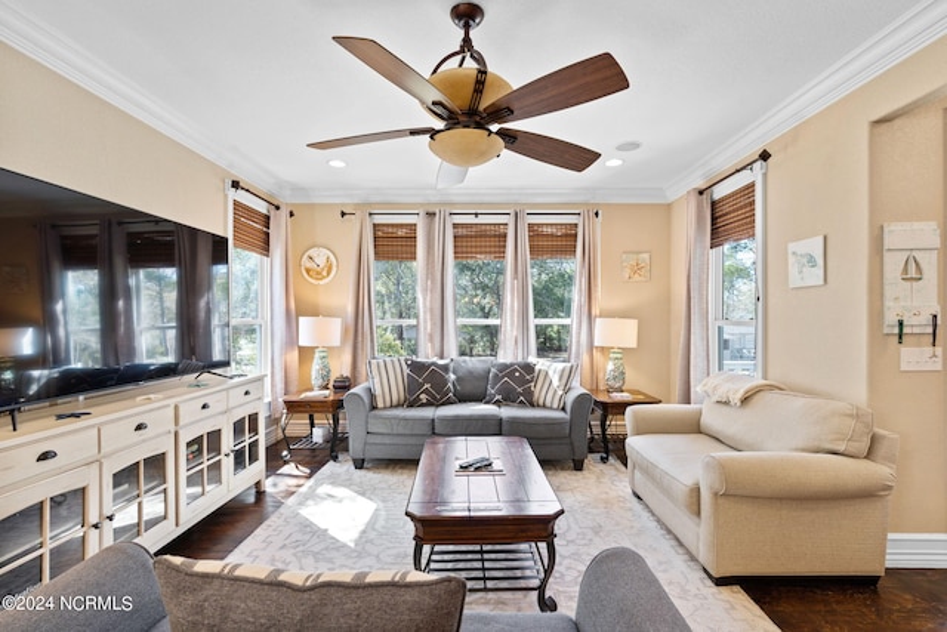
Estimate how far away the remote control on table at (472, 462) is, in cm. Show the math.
Edges: (456, 466), (491, 460)
Real size ~ 21.0 cm
Size in pixels = sqrt((491 - 456)**2 + (466 - 460)**2) = 36 px
Focal length ~ 450 px
Distance from the camera = focal length * real size / size in pixels = 450 * 21.0 / 36 = 262.5 cm
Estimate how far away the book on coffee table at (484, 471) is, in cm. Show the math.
Edges: (453, 472), (504, 467)
Real size ~ 29.1 cm
Size in pixels = sqrt((504 - 453)**2 + (472 - 467)**2) = 51 px
Distance from the camera = focal length * real size / size in pixels = 450 * 29.1 / 51 = 256.8 cm
